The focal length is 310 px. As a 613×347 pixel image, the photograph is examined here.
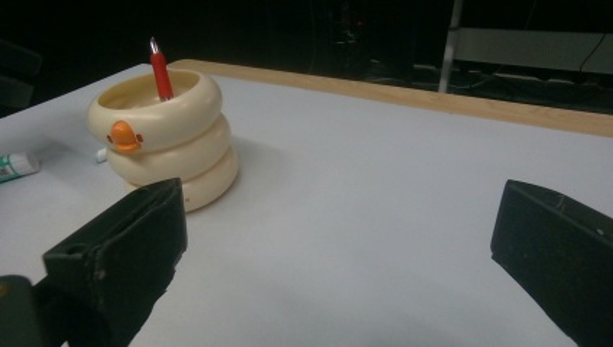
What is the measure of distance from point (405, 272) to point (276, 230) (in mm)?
101

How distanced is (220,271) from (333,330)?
0.090 meters

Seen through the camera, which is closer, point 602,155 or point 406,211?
point 406,211

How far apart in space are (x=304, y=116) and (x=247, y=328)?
267 mm

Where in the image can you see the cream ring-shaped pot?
[165,130]

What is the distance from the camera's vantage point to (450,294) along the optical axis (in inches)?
7.70

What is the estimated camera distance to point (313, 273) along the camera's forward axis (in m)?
0.216

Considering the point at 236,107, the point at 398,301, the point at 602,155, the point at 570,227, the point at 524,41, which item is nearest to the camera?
the point at 570,227

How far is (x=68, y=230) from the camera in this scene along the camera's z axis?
26.9cm

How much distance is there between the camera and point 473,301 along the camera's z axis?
190 millimetres

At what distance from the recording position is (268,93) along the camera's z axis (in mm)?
462

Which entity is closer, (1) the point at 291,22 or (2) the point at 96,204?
(2) the point at 96,204

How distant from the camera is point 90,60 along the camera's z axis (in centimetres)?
81.0

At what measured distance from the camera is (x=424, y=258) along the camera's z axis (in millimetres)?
218

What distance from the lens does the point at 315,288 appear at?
0.207 m

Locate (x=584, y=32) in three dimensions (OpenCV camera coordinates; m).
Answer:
(1.118, -0.568, 1.250)

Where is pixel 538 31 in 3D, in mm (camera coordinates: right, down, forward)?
(1009, -620, 1346)

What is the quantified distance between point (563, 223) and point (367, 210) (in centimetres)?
19.5
